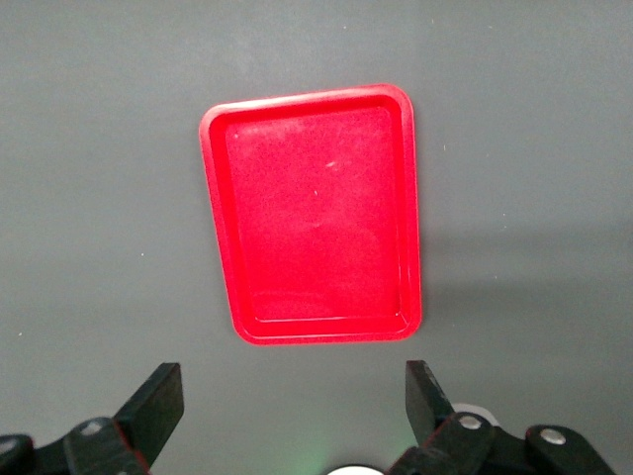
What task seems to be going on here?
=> Perhaps reaching toward a tray, but it's unclear
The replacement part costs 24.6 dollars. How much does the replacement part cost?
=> The replacement part costs 24.6 dollars.
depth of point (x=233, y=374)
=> I'd estimate 60.5 centimeters.
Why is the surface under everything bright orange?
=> The surface isn't orange; it's grey.
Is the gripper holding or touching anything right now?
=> No, the gripper's fingers are open and not touching anything.
